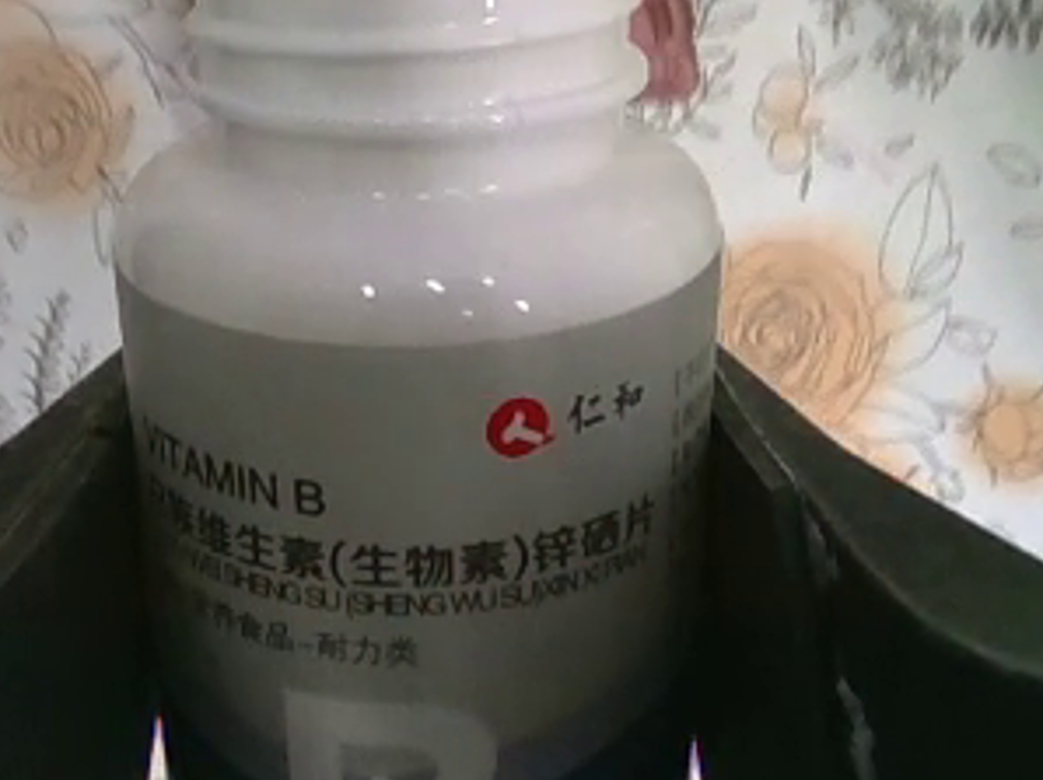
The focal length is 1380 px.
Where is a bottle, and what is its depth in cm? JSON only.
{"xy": [418, 295], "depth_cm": 9.3}
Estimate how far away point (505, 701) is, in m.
0.103
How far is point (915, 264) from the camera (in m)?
0.263
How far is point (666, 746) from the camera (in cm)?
11.5
